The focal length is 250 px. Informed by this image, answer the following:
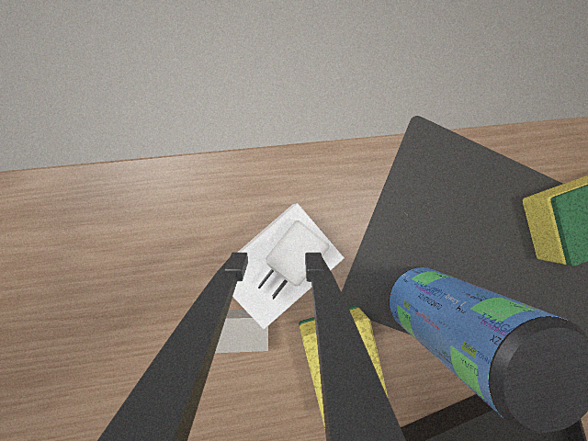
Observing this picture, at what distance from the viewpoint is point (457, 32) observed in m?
1.179

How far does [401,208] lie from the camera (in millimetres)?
247

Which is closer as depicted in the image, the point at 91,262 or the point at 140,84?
the point at 91,262

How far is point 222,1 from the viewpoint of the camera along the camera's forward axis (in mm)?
1074

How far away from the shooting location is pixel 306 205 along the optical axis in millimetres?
238

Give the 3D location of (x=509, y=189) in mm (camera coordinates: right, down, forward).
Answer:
(225, -32, 256)

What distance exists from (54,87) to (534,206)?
156.9 centimetres

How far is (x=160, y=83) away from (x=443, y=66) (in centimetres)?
131.3

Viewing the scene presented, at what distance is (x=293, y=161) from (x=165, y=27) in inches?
49.61

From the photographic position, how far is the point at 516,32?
1206mm

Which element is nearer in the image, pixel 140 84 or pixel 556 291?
pixel 556 291

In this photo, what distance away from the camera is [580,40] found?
124.0 centimetres

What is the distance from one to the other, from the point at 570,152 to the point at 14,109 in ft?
5.536

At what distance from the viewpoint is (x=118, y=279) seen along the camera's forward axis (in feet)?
0.738

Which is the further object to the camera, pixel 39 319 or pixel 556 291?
pixel 556 291

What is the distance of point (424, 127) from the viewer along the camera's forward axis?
0.245 metres

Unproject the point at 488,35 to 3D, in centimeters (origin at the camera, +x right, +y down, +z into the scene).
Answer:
(94.6, -90.1, 119.4)
